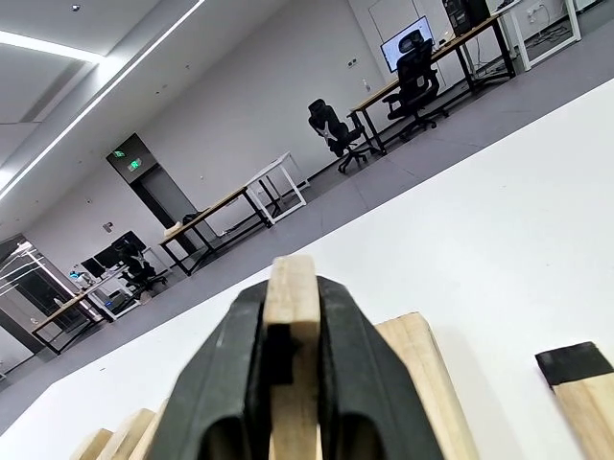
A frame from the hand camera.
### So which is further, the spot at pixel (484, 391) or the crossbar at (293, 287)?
The spot at pixel (484, 391), it's more distant.

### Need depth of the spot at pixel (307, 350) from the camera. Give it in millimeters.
The camera is 68 millimeters from the spot at pixel (307, 350).

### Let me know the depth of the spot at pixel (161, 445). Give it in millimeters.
Approximately 48 millimeters.

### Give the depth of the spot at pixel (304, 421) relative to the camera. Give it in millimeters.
Estimated at 73 millimeters.

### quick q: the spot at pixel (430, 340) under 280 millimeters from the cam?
yes

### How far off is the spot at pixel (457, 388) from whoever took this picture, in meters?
Somewhere near 0.159 meters.

